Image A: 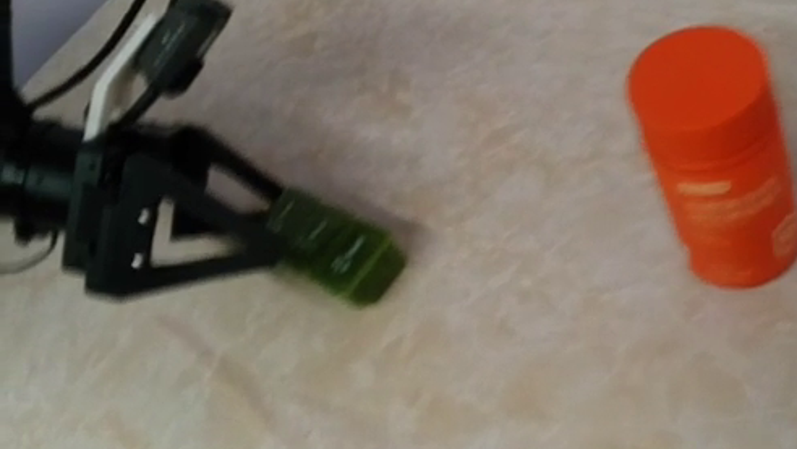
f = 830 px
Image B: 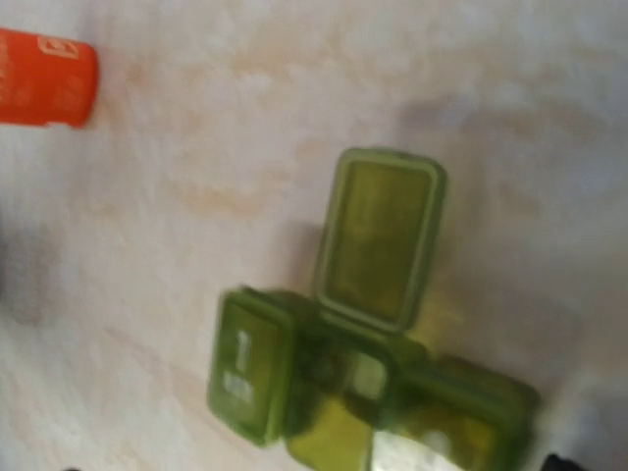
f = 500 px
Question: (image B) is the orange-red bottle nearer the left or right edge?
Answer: left

